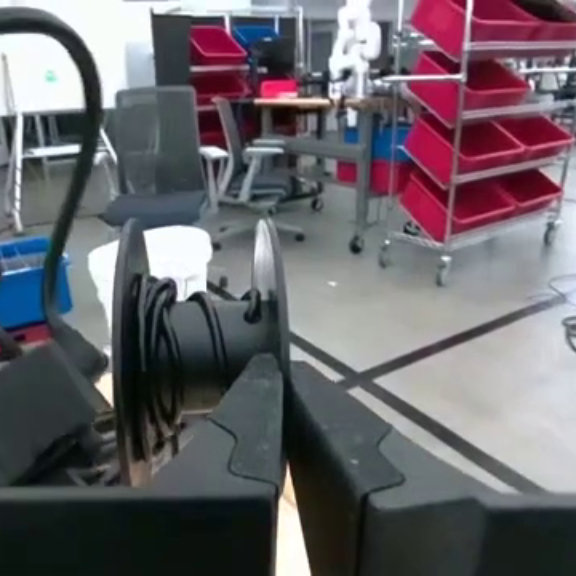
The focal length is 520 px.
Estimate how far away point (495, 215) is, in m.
3.026
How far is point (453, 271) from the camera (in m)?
3.158
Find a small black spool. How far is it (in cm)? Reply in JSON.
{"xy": [188, 343], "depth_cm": 12.5}
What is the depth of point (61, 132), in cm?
490.6
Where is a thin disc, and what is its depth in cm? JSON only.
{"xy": [127, 306], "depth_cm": 11.9}
